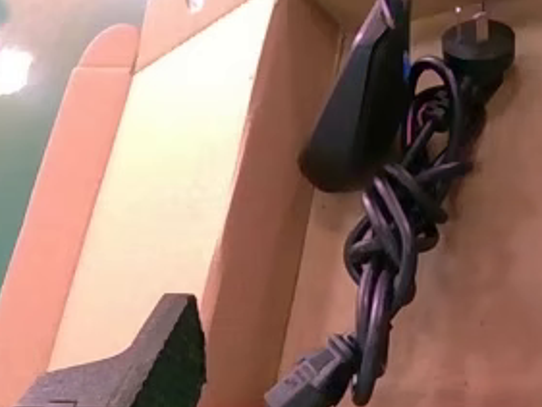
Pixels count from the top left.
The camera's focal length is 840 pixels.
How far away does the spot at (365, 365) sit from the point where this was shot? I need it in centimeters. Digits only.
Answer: 33.3
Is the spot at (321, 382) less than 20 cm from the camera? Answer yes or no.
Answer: no
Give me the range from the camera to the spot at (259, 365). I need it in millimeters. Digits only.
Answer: 405
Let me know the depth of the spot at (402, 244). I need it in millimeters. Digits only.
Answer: 345
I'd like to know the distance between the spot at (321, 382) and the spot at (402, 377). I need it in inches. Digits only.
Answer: 2.3
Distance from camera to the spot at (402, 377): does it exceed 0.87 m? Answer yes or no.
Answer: no
